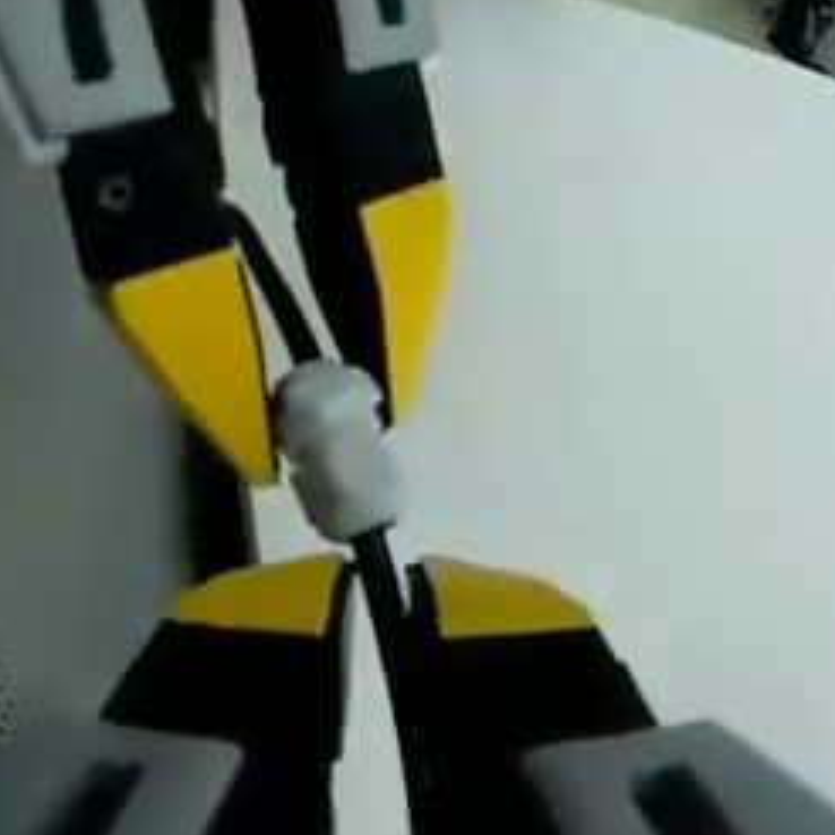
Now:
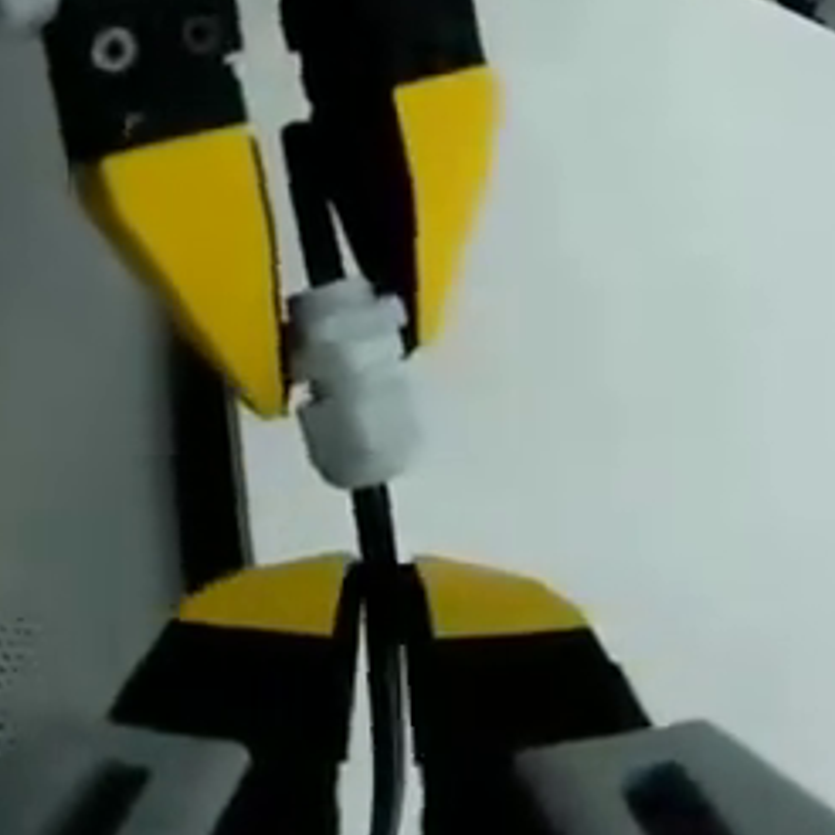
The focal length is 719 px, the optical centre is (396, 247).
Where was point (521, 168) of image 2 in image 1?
[516, 232]
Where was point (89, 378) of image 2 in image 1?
[102, 447]
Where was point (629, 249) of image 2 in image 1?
[626, 305]
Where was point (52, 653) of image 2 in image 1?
[69, 708]
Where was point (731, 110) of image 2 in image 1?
[725, 162]
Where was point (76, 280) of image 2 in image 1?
[87, 353]
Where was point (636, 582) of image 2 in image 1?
[644, 628]
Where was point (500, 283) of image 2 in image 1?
[499, 345]
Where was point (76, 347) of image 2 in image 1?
[88, 418]
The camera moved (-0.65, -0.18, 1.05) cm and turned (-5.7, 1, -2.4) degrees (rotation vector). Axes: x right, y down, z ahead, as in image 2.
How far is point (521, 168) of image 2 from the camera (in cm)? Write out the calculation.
Match in image 1: (516, 232)
Lens distortion: small
Corrected for the turn = (516, 232) rotated by (5.7, -1, 2.4) degrees = (506, 165)
Parallax in x = 506 − 521 = -15 px
Pixels from centre = 506 − 396 = 110 px
Depth = (focal length × move right − pixels from centre × move ahead) / parallax = (719 × (-0.65) − 110 × 1.05) / (-15) = (-467.35 − 115.5) / (-15) = -582.85 / (-15) = 38.9 cm
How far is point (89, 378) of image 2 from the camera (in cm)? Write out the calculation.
Match in image 1: (102, 447)
Lens distortion: too large to triangulate
Estimated depth ≈ 24.1 cm
